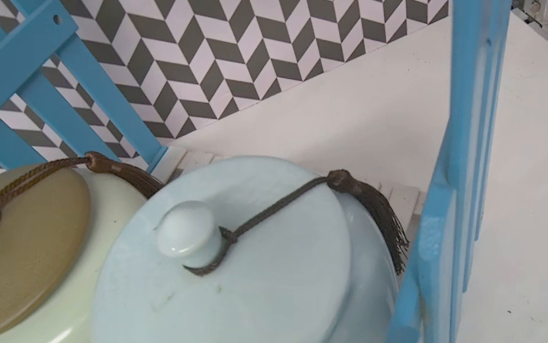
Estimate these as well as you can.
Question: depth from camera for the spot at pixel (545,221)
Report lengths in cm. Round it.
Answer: Approx. 26 cm

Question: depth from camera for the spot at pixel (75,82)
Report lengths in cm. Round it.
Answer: Approx. 38 cm

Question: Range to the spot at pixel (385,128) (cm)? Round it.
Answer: Approx. 36 cm

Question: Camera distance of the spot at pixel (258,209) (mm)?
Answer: Approx. 157 mm

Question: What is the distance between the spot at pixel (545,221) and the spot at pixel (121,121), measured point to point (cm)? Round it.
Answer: Approx. 33 cm

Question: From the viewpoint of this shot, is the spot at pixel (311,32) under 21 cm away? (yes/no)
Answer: No

